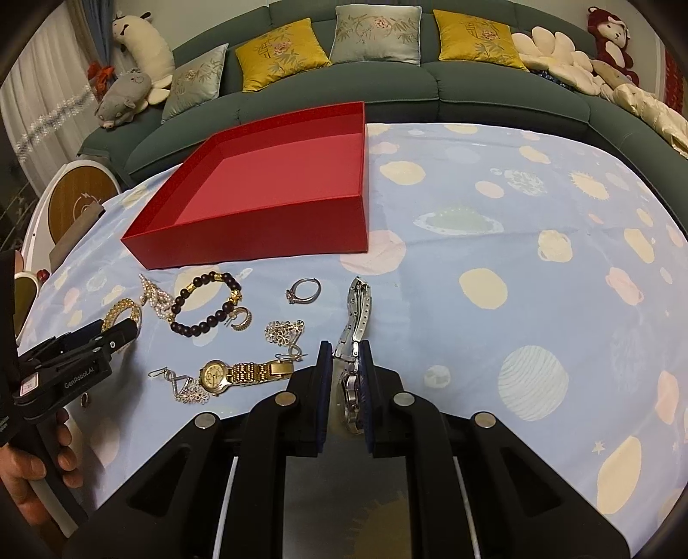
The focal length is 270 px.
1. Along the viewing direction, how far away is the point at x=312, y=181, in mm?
approximately 268 mm
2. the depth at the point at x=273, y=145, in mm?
approximately 353 mm
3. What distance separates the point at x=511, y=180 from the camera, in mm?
approximately 224 mm
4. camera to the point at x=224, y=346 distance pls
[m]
approximately 0.163 m
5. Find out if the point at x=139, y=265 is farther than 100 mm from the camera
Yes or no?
yes
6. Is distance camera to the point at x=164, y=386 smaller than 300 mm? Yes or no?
yes
